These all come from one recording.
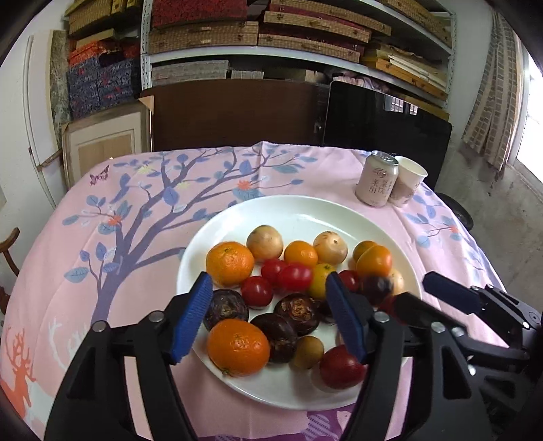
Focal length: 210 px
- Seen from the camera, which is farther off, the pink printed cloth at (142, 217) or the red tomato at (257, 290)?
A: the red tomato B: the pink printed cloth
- B
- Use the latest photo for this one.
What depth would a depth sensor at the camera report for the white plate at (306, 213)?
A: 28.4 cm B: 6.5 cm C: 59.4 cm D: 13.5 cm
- A
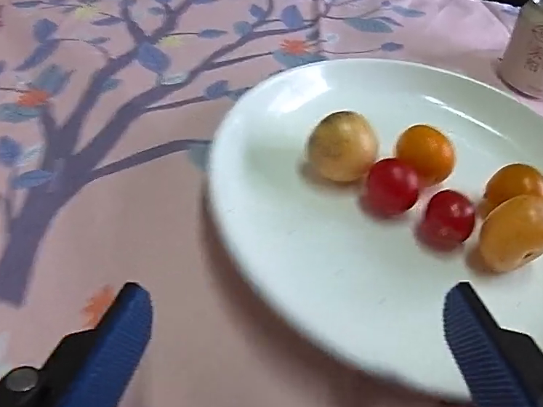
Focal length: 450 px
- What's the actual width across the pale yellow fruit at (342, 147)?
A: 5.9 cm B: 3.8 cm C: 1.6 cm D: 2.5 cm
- B
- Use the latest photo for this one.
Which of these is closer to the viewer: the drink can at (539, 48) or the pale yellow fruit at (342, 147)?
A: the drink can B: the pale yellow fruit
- B
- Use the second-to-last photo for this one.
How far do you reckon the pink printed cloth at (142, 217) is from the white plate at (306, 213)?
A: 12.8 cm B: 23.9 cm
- B
